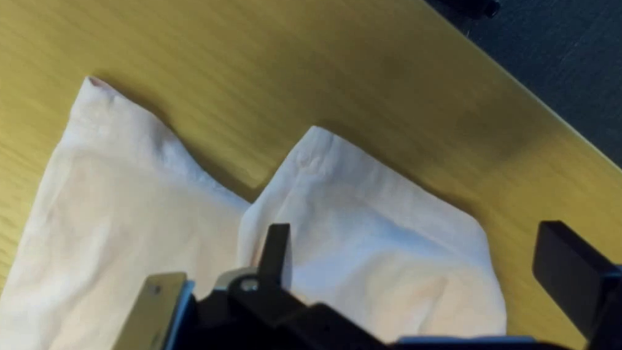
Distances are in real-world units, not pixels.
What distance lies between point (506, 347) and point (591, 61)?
1015mm

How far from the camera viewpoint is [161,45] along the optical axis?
0.20 m

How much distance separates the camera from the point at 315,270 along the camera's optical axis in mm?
221

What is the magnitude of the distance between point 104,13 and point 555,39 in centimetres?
93.2

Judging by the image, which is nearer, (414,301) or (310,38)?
(310,38)

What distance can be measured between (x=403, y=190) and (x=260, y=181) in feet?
0.23

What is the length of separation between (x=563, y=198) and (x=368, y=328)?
0.12 meters

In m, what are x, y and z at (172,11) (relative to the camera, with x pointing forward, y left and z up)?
(0.198, 0.059, 0.069)

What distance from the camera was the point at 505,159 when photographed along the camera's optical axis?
0.719 feet

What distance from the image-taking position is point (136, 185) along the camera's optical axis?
0.691 ft

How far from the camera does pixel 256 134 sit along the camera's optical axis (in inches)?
8.35

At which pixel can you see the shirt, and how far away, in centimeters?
(366, 235), 21.8 centimeters

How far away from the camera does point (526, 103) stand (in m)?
0.21

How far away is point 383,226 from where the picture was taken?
217 millimetres

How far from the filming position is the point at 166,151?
0.20 m

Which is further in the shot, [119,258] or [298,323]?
[119,258]

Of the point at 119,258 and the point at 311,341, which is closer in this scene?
the point at 311,341

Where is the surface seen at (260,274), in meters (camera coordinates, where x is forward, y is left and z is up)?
(0.121, 0.013, -0.027)
